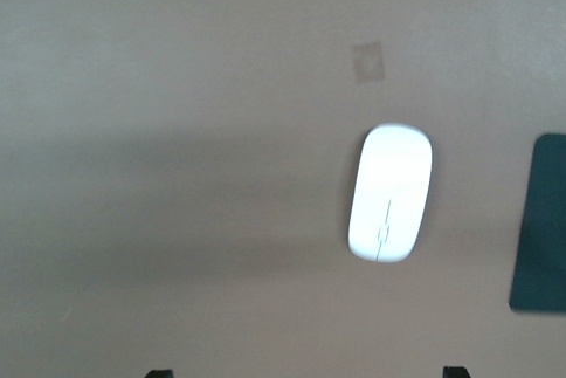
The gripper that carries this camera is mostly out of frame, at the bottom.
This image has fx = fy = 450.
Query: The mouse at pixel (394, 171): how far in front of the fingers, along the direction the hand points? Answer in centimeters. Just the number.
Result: 20.8
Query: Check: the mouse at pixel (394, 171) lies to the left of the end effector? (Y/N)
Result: N
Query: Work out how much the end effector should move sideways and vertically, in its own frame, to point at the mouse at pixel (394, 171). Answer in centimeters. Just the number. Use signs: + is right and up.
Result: (5.4, 7.1)
